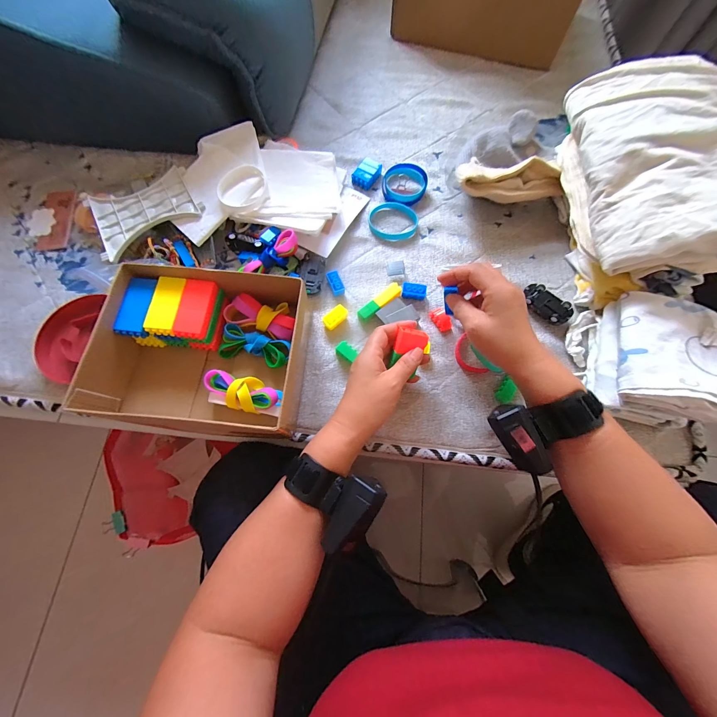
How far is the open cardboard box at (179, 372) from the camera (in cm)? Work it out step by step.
Opposite edges: (73, 375), (304, 374)
Real size ≈ 26.6 cm
Size in the image = sqrt((304 - 73)^2 + (375 - 374)^2) = 231 px
Focal length ≈ 310 px
Depth = focal length * real size / size in the image = 310 * 26.6 / 231 = 35.7 cm
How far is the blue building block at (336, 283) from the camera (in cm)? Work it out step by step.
Opposite edges: (330, 271), (340, 296)
Real size ≈ 3.8 cm
Size in the image = sqrt((340 - 330)^2 + (296 - 271)^2) = 27 px
Depth = focal length * real size / size in the image = 310 * 3.8 / 27 = 43.6 cm
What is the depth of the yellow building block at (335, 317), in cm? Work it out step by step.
Opposite edges: (324, 327), (346, 308)
Real size ≈ 3.8 cm
Size in the image = sqrt((346 - 324)^2 + (327 - 308)^2) = 29 px
Depth = focal length * real size / size in the image = 310 * 3.8 / 29 = 40.6 cm
